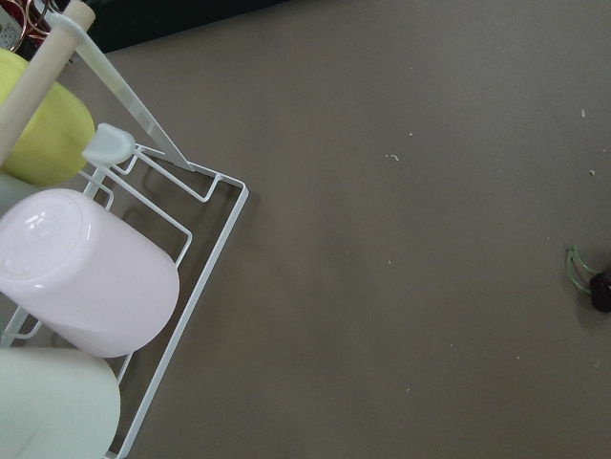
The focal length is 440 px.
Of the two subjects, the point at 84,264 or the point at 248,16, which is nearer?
the point at 84,264

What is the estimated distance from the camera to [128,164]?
0.40 metres

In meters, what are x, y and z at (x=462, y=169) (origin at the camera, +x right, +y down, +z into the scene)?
(0.131, -0.052, 0.372)

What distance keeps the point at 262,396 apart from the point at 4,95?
0.25 meters

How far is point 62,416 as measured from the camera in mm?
216

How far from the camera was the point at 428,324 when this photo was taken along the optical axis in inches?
13.26

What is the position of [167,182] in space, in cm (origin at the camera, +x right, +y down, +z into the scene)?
(-12.1, -4.4, 38.9)

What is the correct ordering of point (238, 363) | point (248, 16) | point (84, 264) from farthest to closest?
point (248, 16), point (238, 363), point (84, 264)

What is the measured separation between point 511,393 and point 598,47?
0.32m

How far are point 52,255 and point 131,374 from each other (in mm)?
173

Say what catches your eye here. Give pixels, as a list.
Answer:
- wire cup rack (201,283)
- cherries (600,290)

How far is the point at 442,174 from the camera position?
0.37m

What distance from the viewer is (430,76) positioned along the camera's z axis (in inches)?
15.81

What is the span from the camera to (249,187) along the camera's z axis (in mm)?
382

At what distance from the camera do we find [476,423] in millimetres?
314

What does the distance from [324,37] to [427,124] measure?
132 millimetres

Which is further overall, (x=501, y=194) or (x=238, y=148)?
(x=238, y=148)

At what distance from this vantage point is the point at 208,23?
1.438ft
